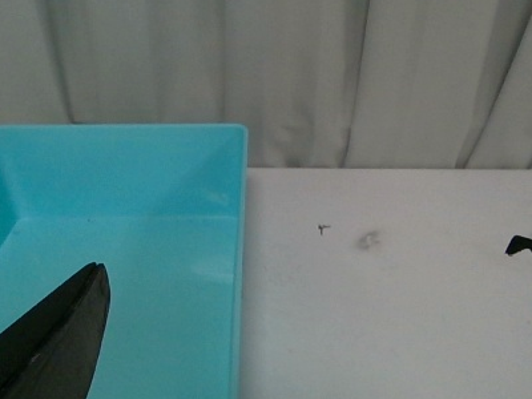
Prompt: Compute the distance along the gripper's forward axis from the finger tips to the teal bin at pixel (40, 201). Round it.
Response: 33 centimeters

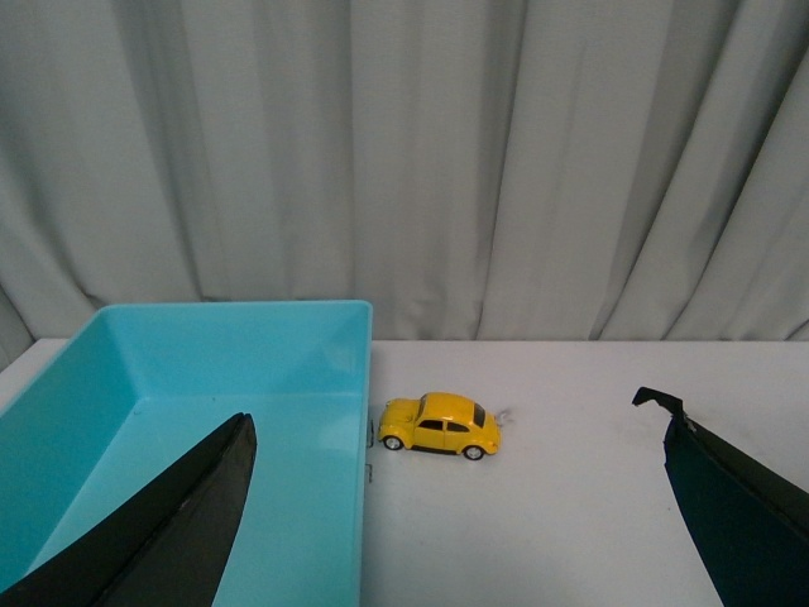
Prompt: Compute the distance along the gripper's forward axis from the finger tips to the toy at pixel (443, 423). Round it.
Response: 24 centimeters

